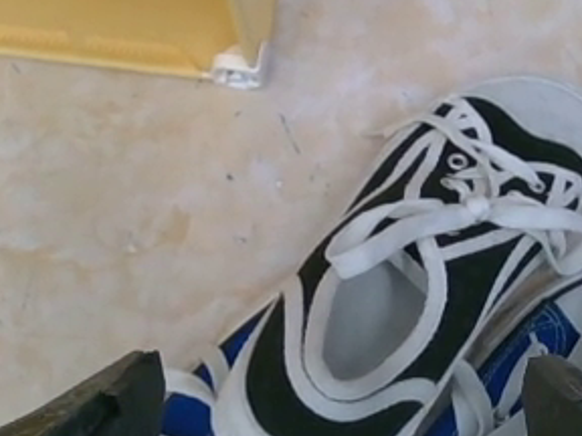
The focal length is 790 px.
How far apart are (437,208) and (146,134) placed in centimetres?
18.8

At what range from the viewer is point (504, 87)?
38.4 centimetres

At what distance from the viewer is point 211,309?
1.327 ft

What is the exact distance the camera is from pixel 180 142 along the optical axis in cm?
42.8

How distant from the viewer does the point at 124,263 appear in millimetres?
414

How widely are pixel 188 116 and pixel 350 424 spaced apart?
0.222m

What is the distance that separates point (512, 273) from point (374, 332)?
0.079 m

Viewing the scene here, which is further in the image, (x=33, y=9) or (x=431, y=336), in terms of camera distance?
(x=33, y=9)

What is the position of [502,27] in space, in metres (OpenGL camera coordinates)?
(0.117, 0.105, -0.432)

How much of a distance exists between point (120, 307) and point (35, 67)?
14.1cm

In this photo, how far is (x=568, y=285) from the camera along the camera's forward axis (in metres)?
0.360

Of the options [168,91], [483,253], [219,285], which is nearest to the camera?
[483,253]

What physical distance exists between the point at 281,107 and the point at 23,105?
138mm

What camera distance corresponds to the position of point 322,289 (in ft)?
0.908

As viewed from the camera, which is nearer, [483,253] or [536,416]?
[536,416]

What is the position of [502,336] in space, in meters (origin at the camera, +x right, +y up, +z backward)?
(0.100, -0.056, -0.365)

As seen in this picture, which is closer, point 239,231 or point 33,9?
point 239,231

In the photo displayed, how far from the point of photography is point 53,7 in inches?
17.67

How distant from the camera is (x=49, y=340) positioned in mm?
407

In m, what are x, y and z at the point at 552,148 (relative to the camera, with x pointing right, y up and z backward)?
(0.123, 0.033, -0.363)

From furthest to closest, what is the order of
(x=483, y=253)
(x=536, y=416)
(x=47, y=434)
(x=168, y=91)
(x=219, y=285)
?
(x=168, y=91) > (x=219, y=285) > (x=483, y=253) > (x=536, y=416) > (x=47, y=434)

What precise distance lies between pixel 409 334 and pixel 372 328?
0.014 meters

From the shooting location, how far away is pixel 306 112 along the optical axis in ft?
1.402
